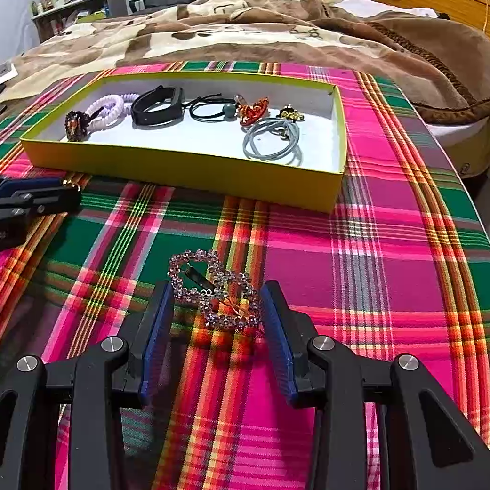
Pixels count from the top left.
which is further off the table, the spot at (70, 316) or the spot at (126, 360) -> spot at (126, 360)
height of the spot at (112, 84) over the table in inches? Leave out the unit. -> 0.8
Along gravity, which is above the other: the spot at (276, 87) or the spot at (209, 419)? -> spot at (276, 87)
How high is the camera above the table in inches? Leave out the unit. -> 5.4
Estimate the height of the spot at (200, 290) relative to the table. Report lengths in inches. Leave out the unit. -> 0.8
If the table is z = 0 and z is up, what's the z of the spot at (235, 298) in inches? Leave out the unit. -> 0.8
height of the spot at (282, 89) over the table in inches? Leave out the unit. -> 0.7
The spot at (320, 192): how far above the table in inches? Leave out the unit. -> 0.7
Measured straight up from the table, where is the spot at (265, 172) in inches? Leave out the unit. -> 1.0
